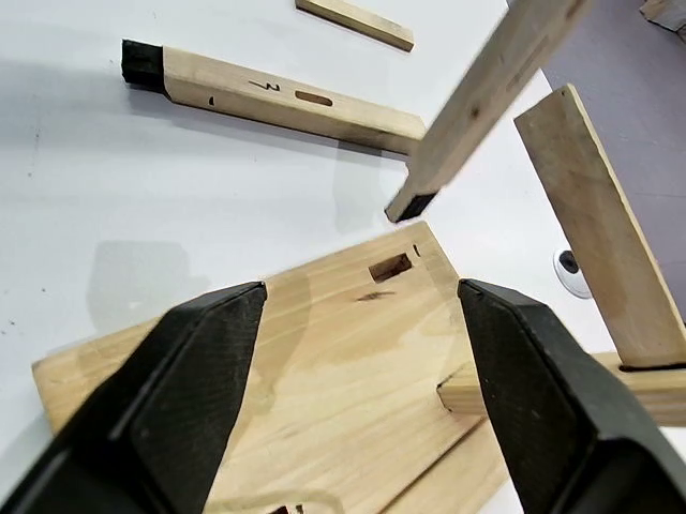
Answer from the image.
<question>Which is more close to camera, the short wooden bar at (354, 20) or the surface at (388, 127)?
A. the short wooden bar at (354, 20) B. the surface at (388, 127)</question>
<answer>B</answer>
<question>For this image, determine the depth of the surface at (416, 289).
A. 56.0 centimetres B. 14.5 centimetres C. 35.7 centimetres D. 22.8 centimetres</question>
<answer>D</answer>
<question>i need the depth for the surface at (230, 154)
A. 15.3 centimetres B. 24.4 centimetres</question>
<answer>B</answer>
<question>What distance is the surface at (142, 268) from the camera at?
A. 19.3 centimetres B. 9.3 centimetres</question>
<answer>A</answer>
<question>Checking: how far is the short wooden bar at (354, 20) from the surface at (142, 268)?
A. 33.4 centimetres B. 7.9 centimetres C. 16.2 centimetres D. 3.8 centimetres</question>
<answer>A</answer>
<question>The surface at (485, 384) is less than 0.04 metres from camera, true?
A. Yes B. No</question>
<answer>B</answer>
